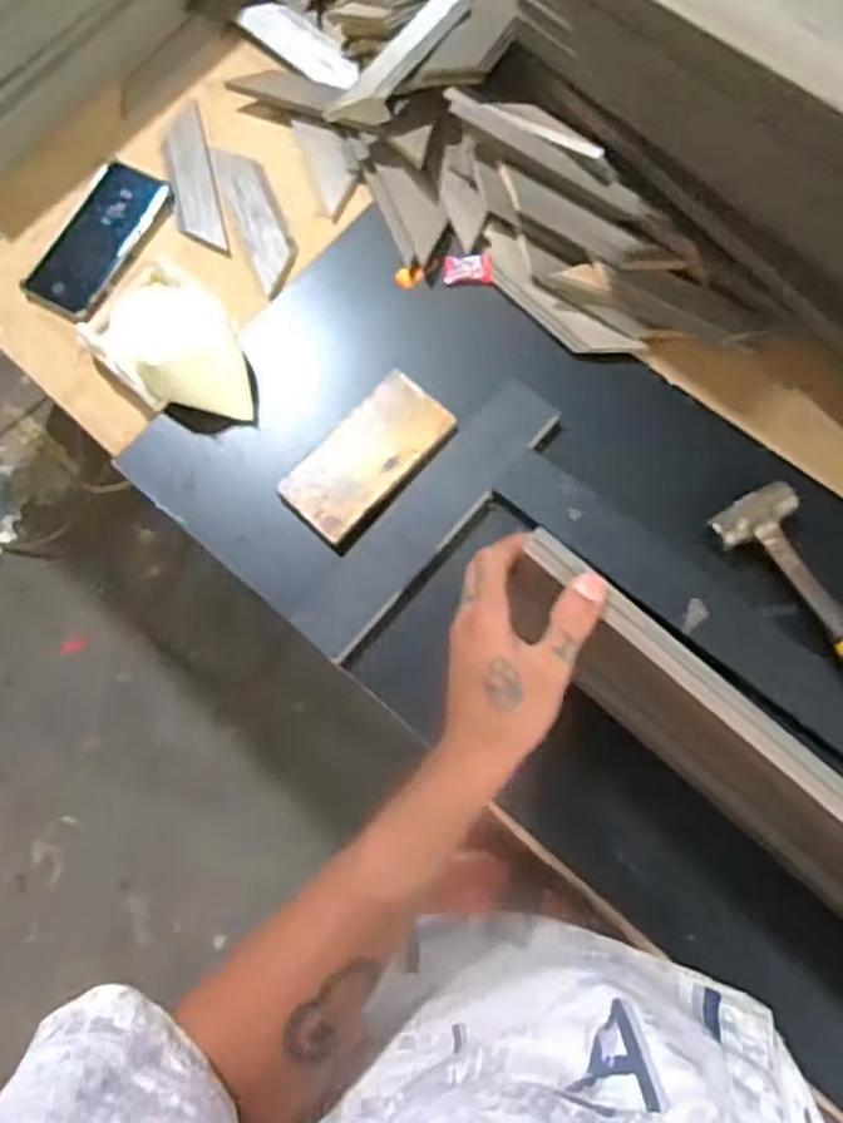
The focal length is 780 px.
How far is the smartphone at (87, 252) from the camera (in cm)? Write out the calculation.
Edges: (147, 173), (49, 309)
Physical size across the view: about 16.5 cm
Size in pixels = sqrt((147 - 49)^2 + (309 - 173)^2) = 168 px
Depth = focal length * physical size / size in pixels = 780 * 16.5 / 168 = 76.6 cm
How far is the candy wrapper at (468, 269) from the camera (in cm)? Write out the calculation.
Edges: (442, 271), (493, 269)
Physical size across the view: about 4.7 cm
Size in pixels = sqrt((493 - 442)^2 + (271 - 269)^2) = 51 px
Depth = focal length * physical size / size in pixels = 780 * 4.7 / 51 = 71.9 cm
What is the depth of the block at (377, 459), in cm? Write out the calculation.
Edges: (303, 522), (431, 396)
Physical size across the view: about 15.6 cm
Size in pixels = sqrt((431 - 303)^2 + (522 - 396)^2) = 180 px
Depth = focal length * physical size / size in pixels = 780 * 15.6 / 180 = 67.6 cm
